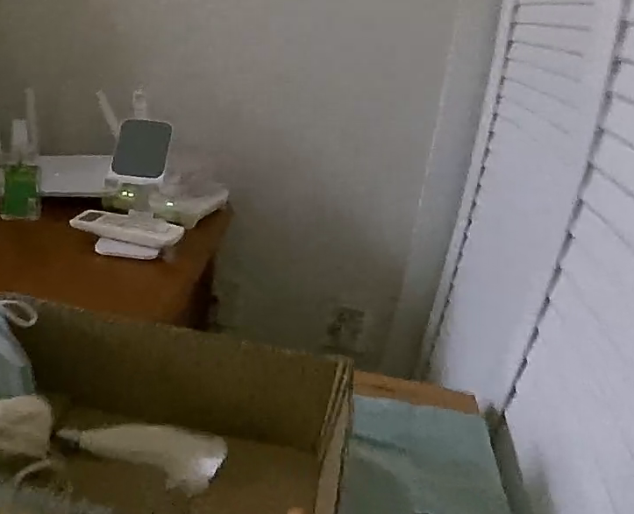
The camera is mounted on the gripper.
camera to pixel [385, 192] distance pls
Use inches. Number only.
37.5
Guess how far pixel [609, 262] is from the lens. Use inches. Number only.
14.2
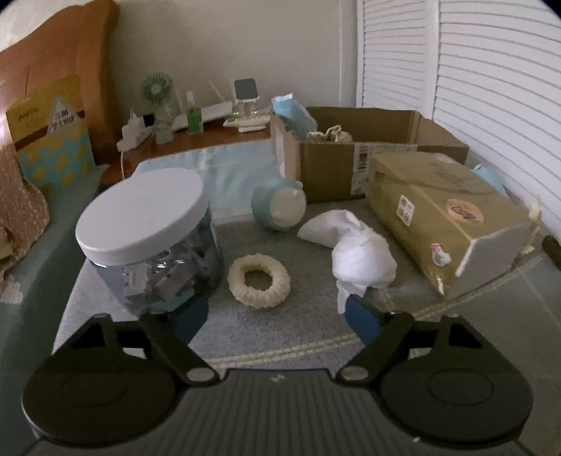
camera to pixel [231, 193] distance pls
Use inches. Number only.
11.4
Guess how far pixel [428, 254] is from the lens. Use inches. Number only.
6.5
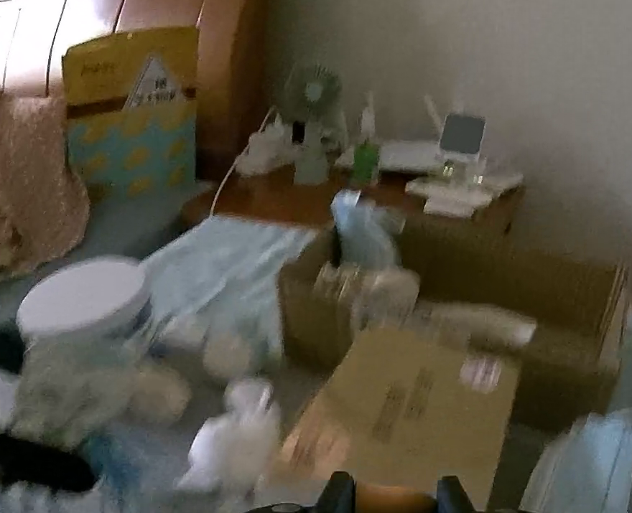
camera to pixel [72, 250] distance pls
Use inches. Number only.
30.5
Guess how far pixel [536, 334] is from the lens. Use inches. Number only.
15.0
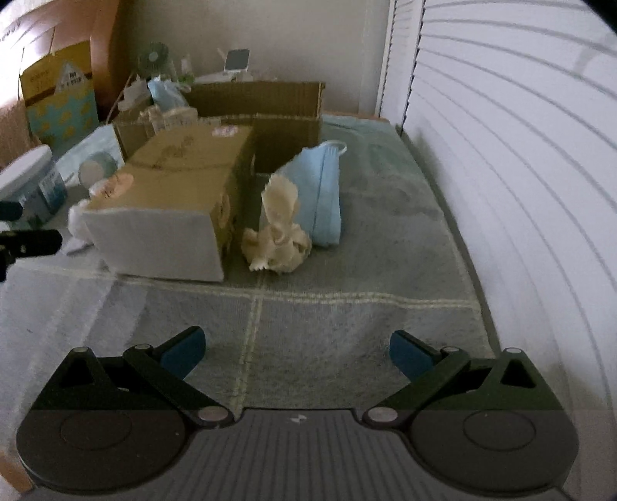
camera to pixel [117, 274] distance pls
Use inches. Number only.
7.1
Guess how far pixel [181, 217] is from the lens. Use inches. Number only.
5.6
